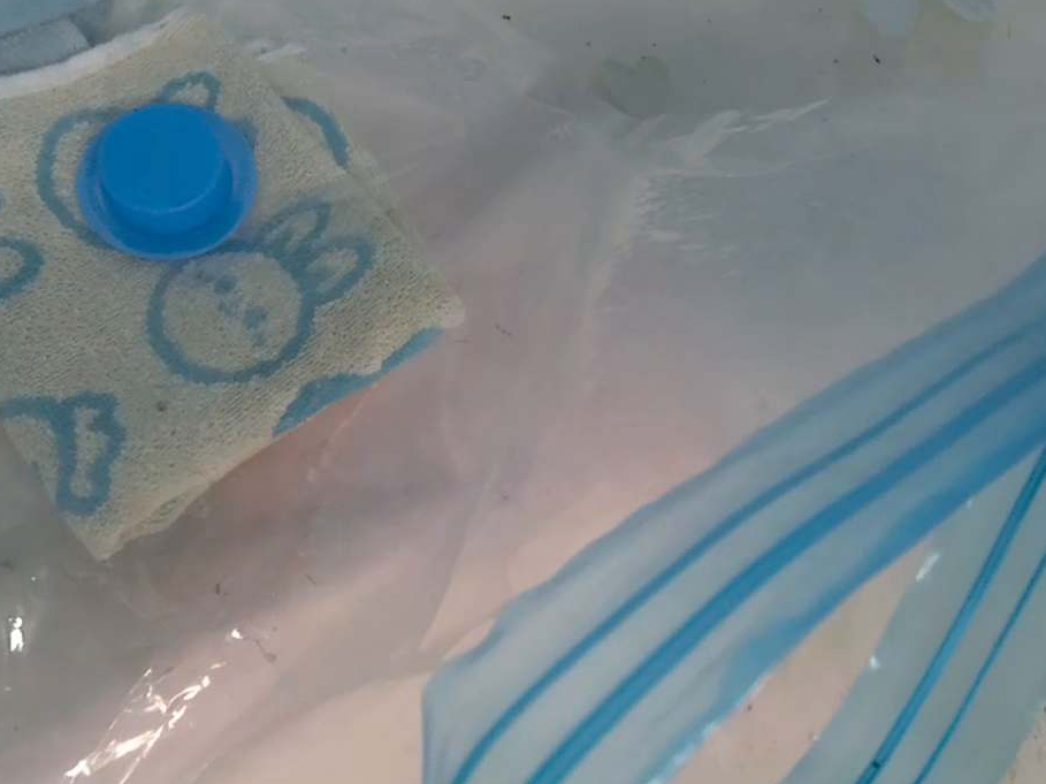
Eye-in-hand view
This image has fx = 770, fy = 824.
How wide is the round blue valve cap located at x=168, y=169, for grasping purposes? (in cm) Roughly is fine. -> 5 cm
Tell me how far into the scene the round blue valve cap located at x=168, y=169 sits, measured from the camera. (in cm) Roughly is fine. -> 22 cm
